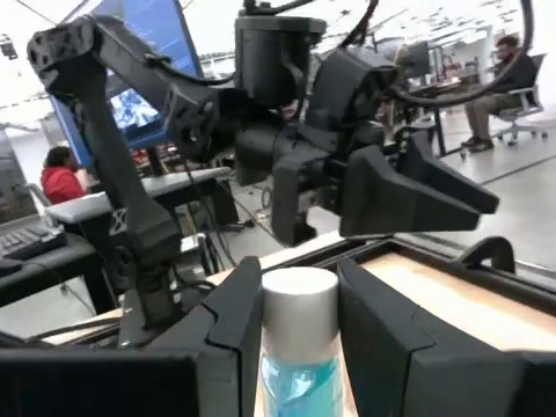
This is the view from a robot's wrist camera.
farther from lens, the spot at [499, 167] or the white cap @ [297, 336] ... the spot at [499, 167]
closer one (the spot at [198, 282], the spot at [392, 71]) ... the spot at [392, 71]
the spot at [74, 256] distance from lens ... 85.0 centimeters
real distance the white cap @ [297, 336] to the spot at [499, 167] ... 453.5 centimeters
farthest of the spot at [541, 269] and the spot at [483, 285] ... the spot at [541, 269]
Euclidean distance the spot at [540, 204] to the spot at [541, 269] ... 104.7 centimeters
distance camera to the spot at [540, 204] ... 287.3 centimeters
